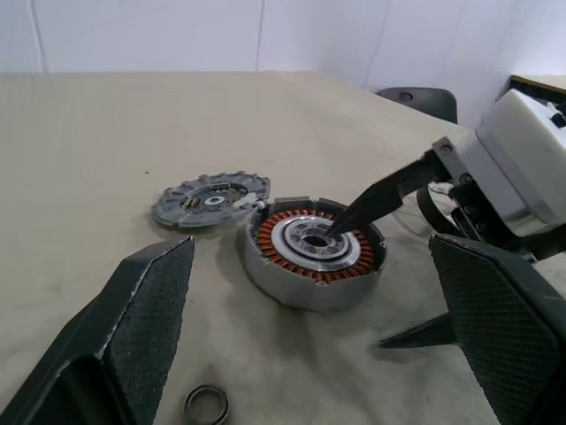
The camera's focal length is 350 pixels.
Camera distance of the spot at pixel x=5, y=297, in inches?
6.9

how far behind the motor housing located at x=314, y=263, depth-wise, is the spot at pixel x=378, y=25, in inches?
25.6

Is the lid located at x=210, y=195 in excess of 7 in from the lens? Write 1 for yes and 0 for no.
1

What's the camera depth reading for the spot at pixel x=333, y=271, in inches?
8.3

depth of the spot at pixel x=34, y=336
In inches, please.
6.3

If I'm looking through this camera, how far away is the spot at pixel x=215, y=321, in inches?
7.4

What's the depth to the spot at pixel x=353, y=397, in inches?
6.4

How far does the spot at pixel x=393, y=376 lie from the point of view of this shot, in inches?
6.9

